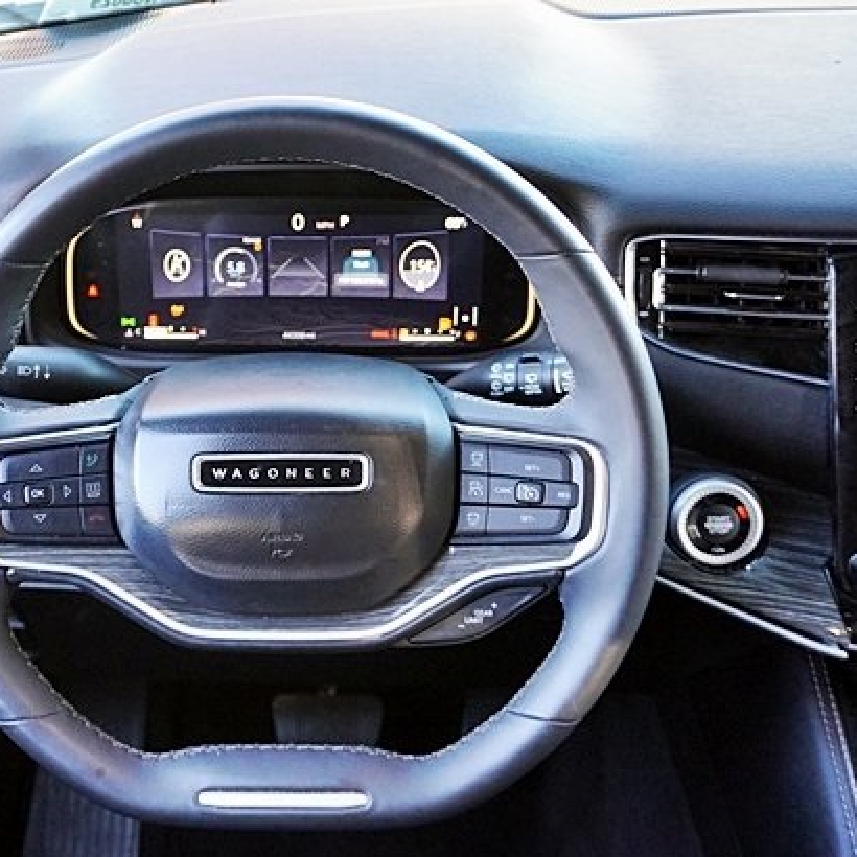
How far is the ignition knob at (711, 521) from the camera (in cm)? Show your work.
Opposite edges: (669, 521), (765, 521)
True span ~ 6.0 cm
Span in the image = 765 - 669 = 96 px
Focal length ~ 1450 px
Depth = focal length * true span / span in the image = 1450 * 6.0 / 96 = 90.6 cm
